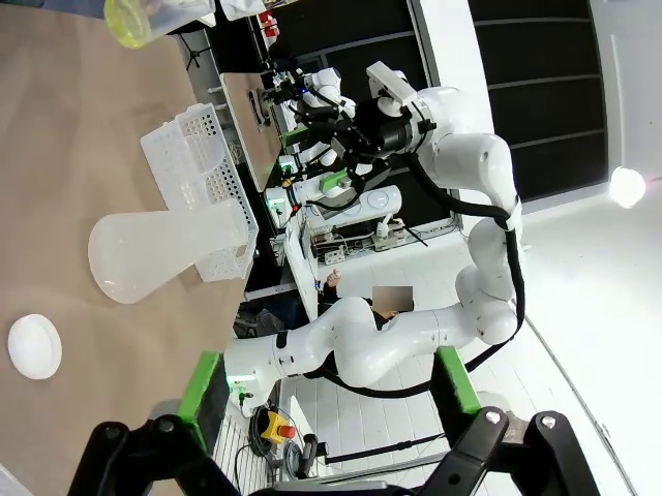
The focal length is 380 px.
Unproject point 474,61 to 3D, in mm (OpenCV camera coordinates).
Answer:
(1662, -2210, 3650)

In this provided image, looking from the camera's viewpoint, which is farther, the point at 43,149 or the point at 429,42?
the point at 429,42

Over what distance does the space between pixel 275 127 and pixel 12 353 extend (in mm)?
2622

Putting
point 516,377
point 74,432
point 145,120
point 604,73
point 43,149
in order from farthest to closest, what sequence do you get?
point 604,73, point 516,377, point 145,120, point 43,149, point 74,432

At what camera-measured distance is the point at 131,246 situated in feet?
1.195

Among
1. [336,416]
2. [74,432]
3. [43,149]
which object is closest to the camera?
[74,432]

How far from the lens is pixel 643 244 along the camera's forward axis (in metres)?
3.396

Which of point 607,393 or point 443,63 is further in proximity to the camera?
point 443,63

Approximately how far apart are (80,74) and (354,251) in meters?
4.883

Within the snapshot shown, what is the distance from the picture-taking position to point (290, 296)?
2.532 metres

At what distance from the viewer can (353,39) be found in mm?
3756

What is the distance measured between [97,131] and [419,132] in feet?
1.485

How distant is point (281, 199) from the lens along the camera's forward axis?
190.4 cm

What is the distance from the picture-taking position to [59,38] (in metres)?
0.314

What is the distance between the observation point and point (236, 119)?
159.7 centimetres

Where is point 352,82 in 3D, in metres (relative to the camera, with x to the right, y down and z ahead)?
(0.276, -2.011, 4.028)

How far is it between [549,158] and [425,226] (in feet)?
6.855

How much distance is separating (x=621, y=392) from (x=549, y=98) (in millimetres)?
3755

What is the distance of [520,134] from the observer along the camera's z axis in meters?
4.323

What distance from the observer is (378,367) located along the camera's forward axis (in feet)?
2.593

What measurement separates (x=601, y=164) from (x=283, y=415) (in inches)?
232.81

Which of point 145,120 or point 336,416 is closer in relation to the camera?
point 145,120

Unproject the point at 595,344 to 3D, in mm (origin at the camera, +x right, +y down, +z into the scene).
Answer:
(2359, 790, 2652)
